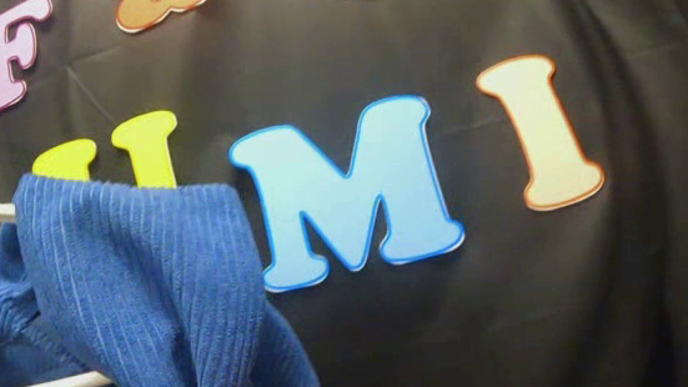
Distance from camera: which is greater, the blue garment @ x=139, y=312 or the point at x=172, y=182? the point at x=172, y=182
How far is the point at x=111, y=41 away from the blue garment @ x=139, y=312? A rough figure will do. Say it as you would aloud. eighty-four centimetres
What distance is there between the point at x=335, y=129 and the point at x=400, y=293? A rough figure will do. Say it as you would aloud. thirty-five centimetres
Could you work out the distance between the point at x=462, y=250 and the point at x=172, y=182? A rough figure will do. Say it as you would aloud. fifty-five centimetres
farther from camera: the point at x=127, y=347 than the point at x=365, y=291? nope
distance from camera to the point at x=111, y=41? A rough figure will do. Say it as you would aloud. seventy-one centimetres
From this vantage point, how far off is the point at x=400, y=293? A rough figure will do. Say it as you would aloud. sixty-nine centimetres
How far is it from the point at x=127, y=347 over to the point at x=365, y=291? A rough figure will do. Say it as you would aloud. sixty-one centimetres
